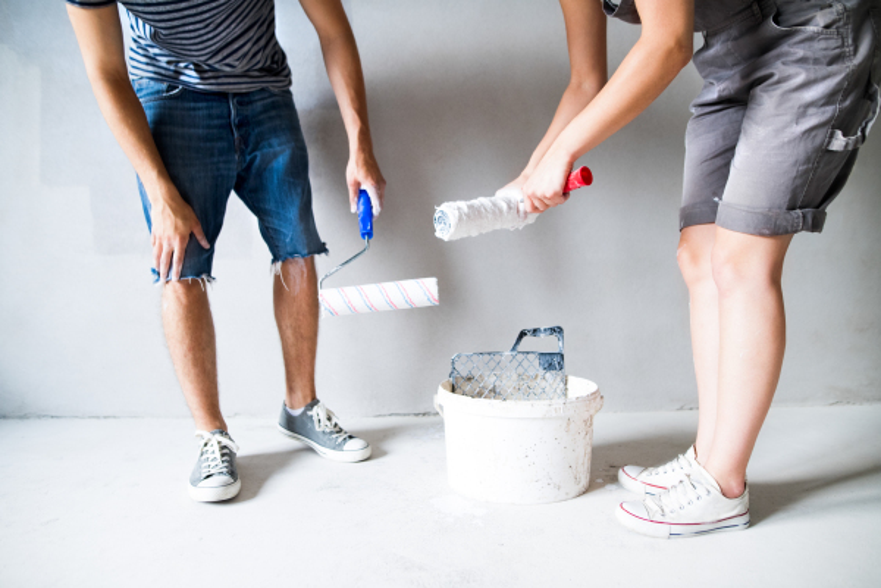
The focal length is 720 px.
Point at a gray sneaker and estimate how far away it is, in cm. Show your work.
Position in the image: (323, 432)
Edges: (282, 412), (369, 456)
Span in pixels = sqrt((369 - 282)^2 + (456 - 412)^2) = 97 px
Actual span: about 24.5 cm
Distance = focal length * actual span / span in pixels = 720 * 24.5 / 97 = 181.9 cm
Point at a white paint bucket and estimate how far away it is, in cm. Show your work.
Position in the image: (520, 444)
Edges: (447, 447), (592, 441)
Span in pixels = sqrt((592 - 447)^2 + (447 - 441)^2) = 145 px
Actual span: about 30.2 cm
Distance = focal length * actual span / span in pixels = 720 * 30.2 / 145 = 150.0 cm
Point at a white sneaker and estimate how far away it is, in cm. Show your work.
Position in the image: (686, 509)
Edges: (617, 516), (748, 503)
Span in pixels = sqrt((748 - 617)^2 + (516 - 503)^2) = 132 px
Actual span: about 24.9 cm
Distance = focal length * actual span / span in pixels = 720 * 24.9 / 132 = 135.8 cm
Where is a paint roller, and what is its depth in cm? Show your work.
Position in the image: (494, 212)
Edges: (435, 230), (592, 181)
Span in pixels = sqrt((592 - 435)^2 + (230 - 181)^2) = 164 px
Actual span: about 32.2 cm
Distance = focal length * actual span / span in pixels = 720 * 32.2 / 164 = 141.4 cm
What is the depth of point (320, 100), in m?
2.067
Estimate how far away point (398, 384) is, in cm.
215.2
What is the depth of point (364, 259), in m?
2.104
